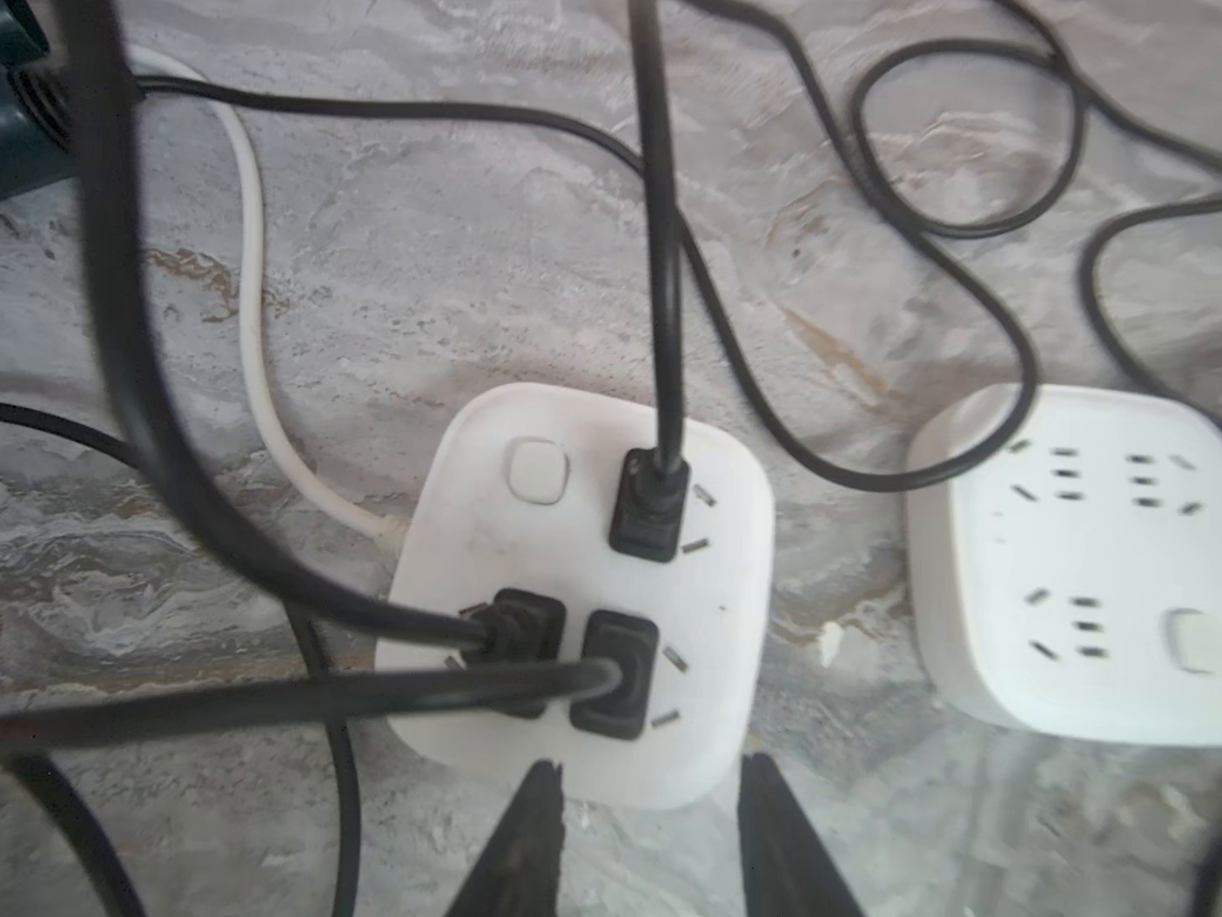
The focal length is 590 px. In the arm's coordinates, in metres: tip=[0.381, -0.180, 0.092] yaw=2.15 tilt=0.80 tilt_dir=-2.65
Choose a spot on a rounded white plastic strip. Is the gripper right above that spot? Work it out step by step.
Rounded white plastic strip: at (734, 605)
Where the gripper would land: (633, 744)
Error right in the image ≈ 0.026 m
Error up in the image ≈ 0.031 m
Image right, in the arm's axes = (cos(yaw), sin(yaw)) = (cos(2.15), sin(2.15)) = (-0.547, 0.837)
Image up, in the arm's axes = (-sin(yaw), cos(yaw)) = (-0.837, -0.547)
Move = error right * image right + error up * image up = 0.026 * (-0.547, 0.837) + 0.031 * (-0.837, -0.547) = (-0.040, 0.005) m
Target = tip + move = (0.381, -0.180) + (-0.040, 0.005) = (0.341, -0.175) m
Distance to move = sqrt((-0.040)^2 + 0.005^2) = 0.040 m
Lined up (within 0.02 m)? 0.040 >= 0.02, so no
